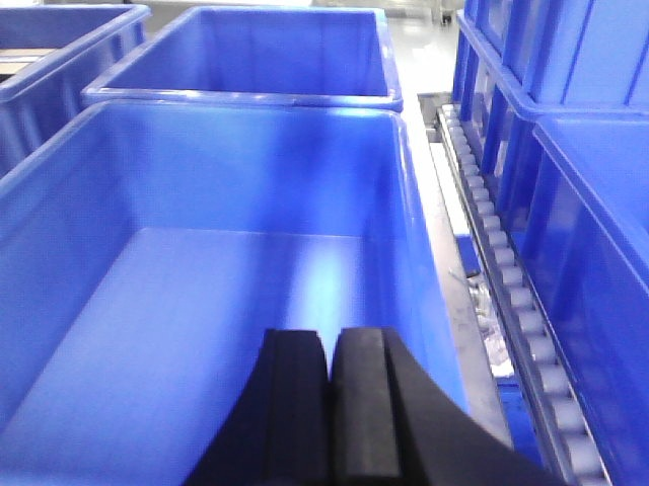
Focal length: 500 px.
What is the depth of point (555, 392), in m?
0.44
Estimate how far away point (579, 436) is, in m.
0.41
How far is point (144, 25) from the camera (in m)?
0.91
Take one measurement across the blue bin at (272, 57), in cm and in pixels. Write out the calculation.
Physical span: about 33.3 cm
Opposite edges: (132, 54), (393, 60)
Apparent span = sqrt((393 - 132)^2 + (60 - 54)^2) = 261 px
